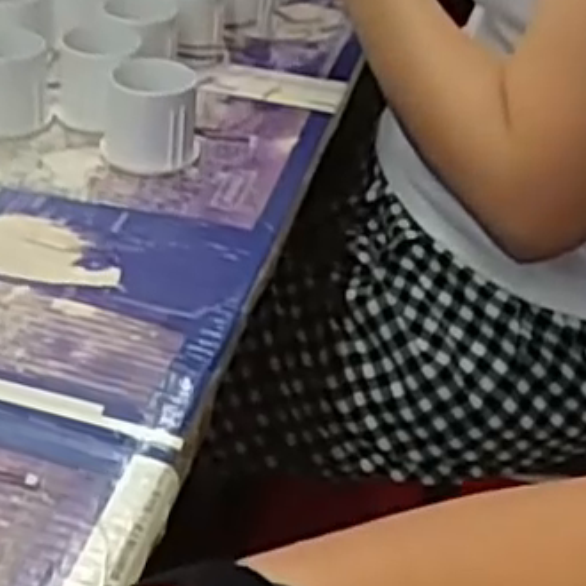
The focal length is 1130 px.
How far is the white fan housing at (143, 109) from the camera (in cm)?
66.1
